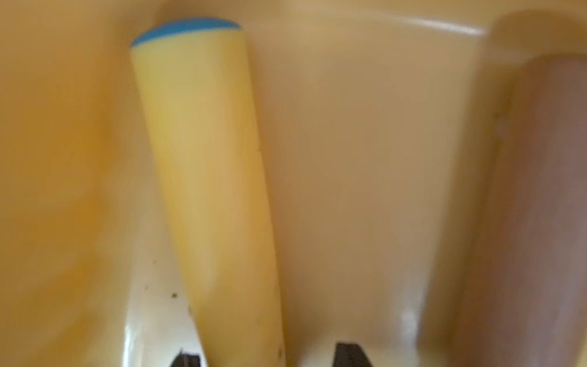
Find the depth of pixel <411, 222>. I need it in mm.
About 106 mm.
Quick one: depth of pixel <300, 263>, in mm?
About 109 mm.
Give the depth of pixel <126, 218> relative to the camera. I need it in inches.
About 4.3 in.
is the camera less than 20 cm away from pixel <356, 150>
Yes.
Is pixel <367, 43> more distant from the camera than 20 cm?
No.
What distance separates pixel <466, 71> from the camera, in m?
About 0.098 m.
